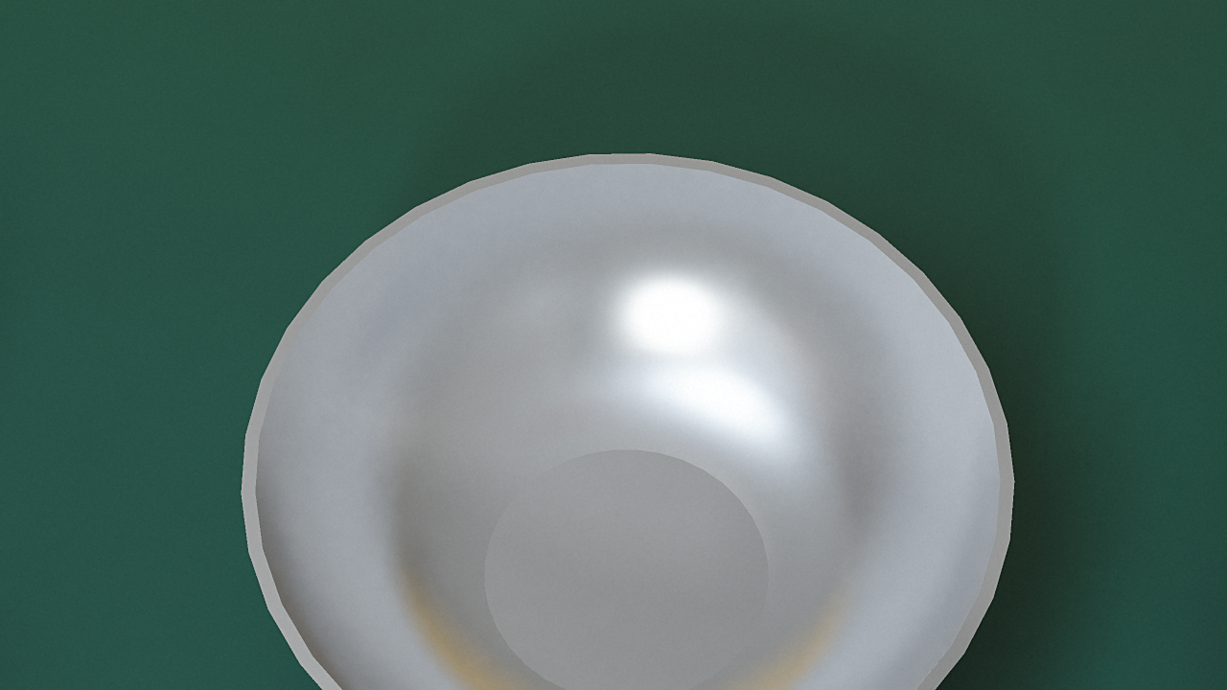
**Is the bowl located at column 627, row 446 less than 1100 mm from the camera? Return a boolean.**
true

**Is point column 471, row 284 less than 250 mm from the camera? Return a boolean.**
false

**Is point column 752, row 481 less than 300 mm from the camera? Return a boolean.**
false

**Is point column 925, row 539 less than 730 mm from the camera? Return a boolean.**
true

**Is point column 572, row 240 less than 1300 mm from the camera? Return a boolean.**
true

**Is point column 439, row 473 less than 280 mm from the camera? Return a boolean.**
false

